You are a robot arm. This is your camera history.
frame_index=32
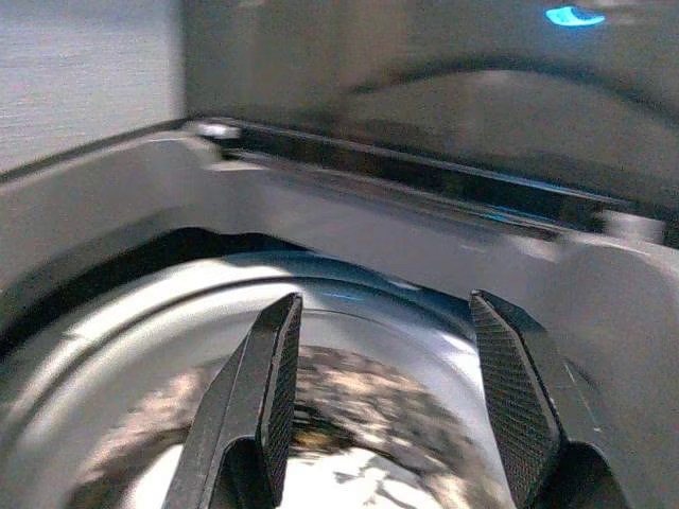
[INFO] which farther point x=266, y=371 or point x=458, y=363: Point x=458, y=363.
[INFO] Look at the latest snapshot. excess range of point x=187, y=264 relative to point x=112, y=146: 2.6 inches.
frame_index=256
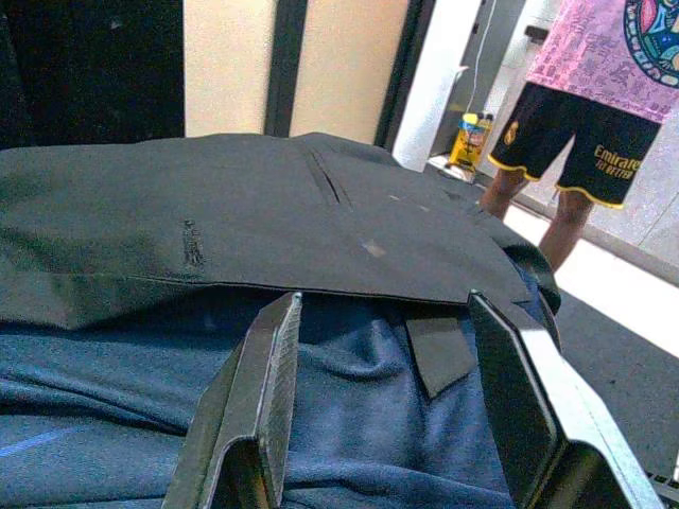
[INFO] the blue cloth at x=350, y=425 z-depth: 5.5 inches.
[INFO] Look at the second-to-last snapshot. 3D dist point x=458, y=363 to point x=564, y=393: 12.5 inches.
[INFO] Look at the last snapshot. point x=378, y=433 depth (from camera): 5.6 inches.
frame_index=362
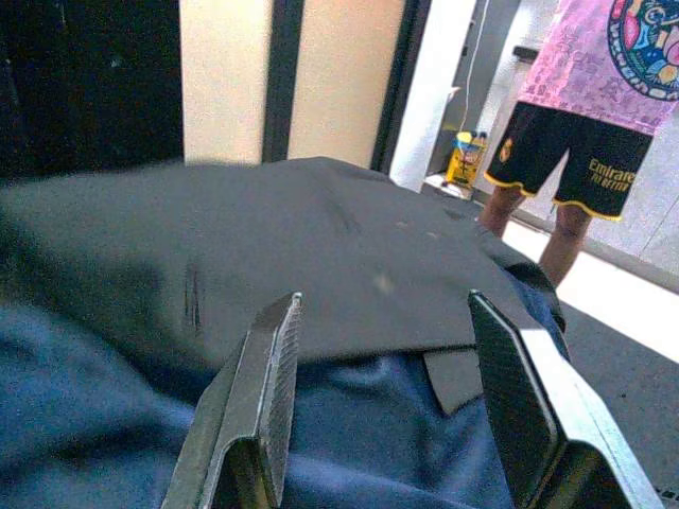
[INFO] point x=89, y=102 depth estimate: 14.4 inches.
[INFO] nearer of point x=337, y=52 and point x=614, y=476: Point x=614, y=476.
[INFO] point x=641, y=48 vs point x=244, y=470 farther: Point x=641, y=48.
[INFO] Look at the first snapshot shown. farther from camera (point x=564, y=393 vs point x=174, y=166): Point x=174, y=166.
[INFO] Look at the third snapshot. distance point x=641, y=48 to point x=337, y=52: 24.9 inches.
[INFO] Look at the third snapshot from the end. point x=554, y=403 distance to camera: 2.8 inches.
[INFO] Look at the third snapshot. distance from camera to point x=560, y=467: 2.7 inches.
